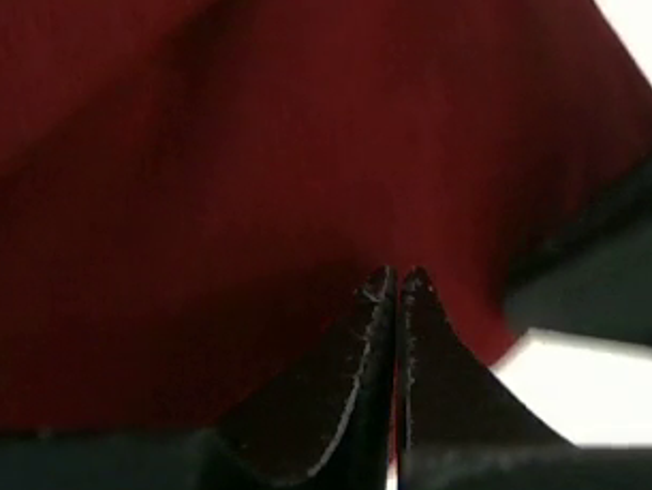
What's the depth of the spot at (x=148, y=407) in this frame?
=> 14.6 centimetres.
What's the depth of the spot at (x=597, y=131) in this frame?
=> 16.8 centimetres.
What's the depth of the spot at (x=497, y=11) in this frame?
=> 16.4 centimetres.
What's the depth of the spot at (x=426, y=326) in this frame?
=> 11.6 centimetres.
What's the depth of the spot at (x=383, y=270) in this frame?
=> 14.6 centimetres.
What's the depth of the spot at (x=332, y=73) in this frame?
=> 14.8 centimetres.
